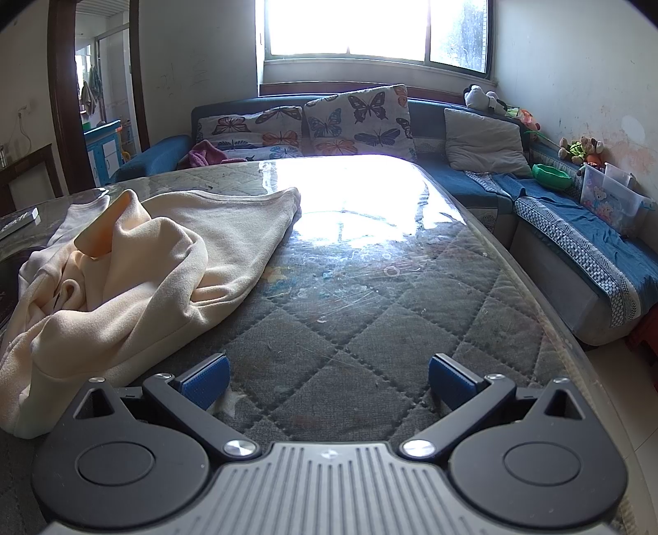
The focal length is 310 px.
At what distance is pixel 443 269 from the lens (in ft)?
0.754

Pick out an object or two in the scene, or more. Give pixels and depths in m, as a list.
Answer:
- cream garment (136, 264): 0.189 m
- blue sofa (576, 231): 0.979 m
- grey quilted tabletop (370, 329): 0.181 m

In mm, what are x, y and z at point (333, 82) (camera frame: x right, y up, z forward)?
(29, 1424, 1811)

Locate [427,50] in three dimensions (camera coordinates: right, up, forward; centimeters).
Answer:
(86.3, 205.5, 198.7)

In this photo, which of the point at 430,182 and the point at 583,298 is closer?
the point at 430,182

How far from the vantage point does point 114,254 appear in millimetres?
174

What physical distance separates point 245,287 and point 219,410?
0.281 feet

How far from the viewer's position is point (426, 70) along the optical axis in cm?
202.6

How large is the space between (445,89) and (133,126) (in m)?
3.770

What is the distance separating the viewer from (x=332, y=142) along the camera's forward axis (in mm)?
1553

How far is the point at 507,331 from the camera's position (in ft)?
0.578

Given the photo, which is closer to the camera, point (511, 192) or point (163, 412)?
point (163, 412)

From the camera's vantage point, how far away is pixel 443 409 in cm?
13.6

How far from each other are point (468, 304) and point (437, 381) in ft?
0.301

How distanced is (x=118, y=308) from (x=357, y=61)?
102.16 inches

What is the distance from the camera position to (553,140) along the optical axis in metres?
1.595

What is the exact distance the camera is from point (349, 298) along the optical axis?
20.4cm

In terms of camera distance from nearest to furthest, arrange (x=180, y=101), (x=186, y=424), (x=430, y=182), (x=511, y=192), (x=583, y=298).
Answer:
(x=186, y=424), (x=430, y=182), (x=583, y=298), (x=511, y=192), (x=180, y=101)
